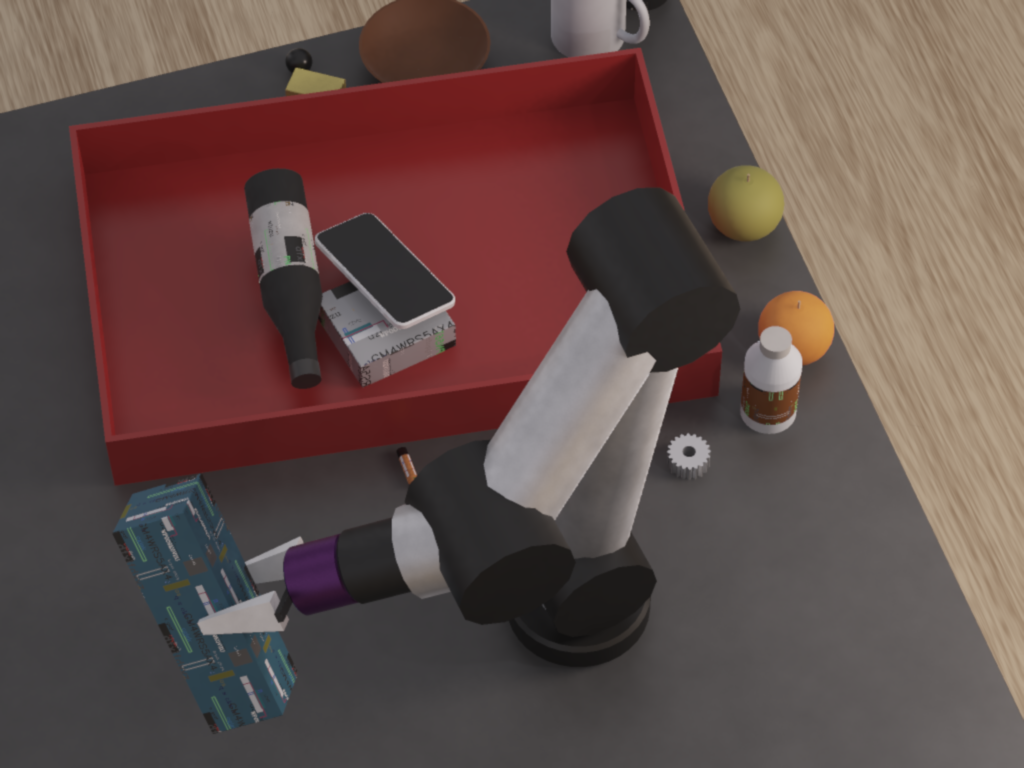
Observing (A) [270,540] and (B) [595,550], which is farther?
(A) [270,540]

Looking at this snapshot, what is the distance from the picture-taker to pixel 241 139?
3.077 m

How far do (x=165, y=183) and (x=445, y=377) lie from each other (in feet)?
1.273

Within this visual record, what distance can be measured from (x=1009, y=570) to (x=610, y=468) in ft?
4.012

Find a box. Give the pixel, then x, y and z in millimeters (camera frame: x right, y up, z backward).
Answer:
(196, 587), at (-263, -170, -2447)

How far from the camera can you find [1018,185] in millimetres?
3978

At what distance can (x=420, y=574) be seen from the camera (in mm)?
2393

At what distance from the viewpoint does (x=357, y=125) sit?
309.1 cm

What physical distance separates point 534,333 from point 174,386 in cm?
36.4

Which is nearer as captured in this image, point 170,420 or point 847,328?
point 170,420

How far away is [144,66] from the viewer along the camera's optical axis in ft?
13.496

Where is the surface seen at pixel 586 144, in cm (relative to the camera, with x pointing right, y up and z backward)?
(7.9, 25.3, -309.8)

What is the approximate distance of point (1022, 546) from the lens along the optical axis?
3.644 m

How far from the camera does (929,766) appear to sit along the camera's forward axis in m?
2.672

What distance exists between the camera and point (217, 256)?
301.5 cm

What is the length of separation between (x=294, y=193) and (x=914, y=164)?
4.287 feet

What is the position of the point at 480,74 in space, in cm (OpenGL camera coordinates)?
(-3.3, 32.2, -306.0)

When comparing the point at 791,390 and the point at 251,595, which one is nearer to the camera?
the point at 251,595
